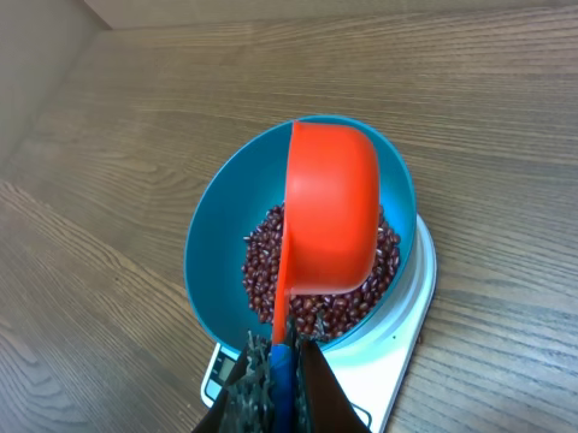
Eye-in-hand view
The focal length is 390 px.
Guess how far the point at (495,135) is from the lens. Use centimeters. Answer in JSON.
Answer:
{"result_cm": 31.8}
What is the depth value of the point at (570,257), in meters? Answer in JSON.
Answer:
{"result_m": 0.257}
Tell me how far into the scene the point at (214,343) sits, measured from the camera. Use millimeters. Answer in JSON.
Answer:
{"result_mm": 367}
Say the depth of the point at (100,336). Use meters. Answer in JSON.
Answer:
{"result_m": 0.448}
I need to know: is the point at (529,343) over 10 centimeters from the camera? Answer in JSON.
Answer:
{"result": true}
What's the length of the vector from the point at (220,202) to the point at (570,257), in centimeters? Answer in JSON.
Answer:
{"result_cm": 25.1}
